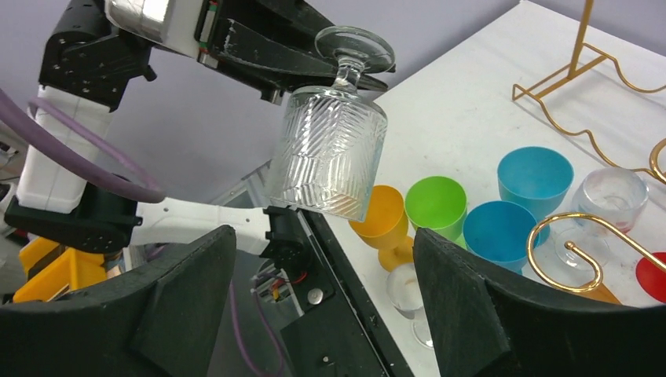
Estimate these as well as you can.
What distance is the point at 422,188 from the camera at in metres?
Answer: 0.490
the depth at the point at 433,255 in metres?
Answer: 0.120
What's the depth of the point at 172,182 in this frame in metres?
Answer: 0.778
